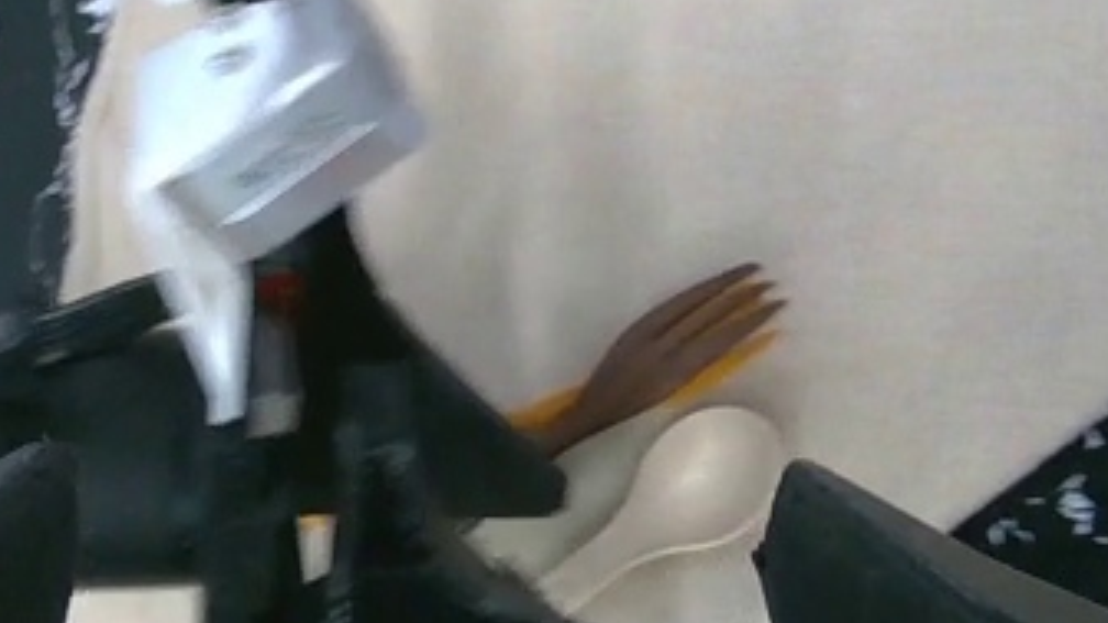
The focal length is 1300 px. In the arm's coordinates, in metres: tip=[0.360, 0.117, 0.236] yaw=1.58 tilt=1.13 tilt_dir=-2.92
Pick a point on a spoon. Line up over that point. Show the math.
Spoon: pixel (710, 473)
Spot straight below the gripper: (746, 555)
Error right in the image: about -0.007 m
Error up in the image: about 0.021 m
Image right, in the arm's axes = (cos(yaw), sin(yaw)) = (cos(1.58), sin(1.58)) = (-0.009, 1.000)
Image up, in the arm's axes = (-sin(yaw), cos(yaw)) = (-1.000, -0.009)
Move = error right * image right + error up * image up = -0.007 * (-0.009, 1.000) + 0.021 * (-1.000, -0.009) = (-0.021, -0.007) m
New position = tip + move = (0.360, 0.117) + (-0.021, -0.007) = (0.339, 0.110) m
Distance to move = sqrt((-0.021)^2 + (-0.007)^2) = 0.022 m
Already lined up (within 0.02 m)? 0.022 >= 0.02, so no
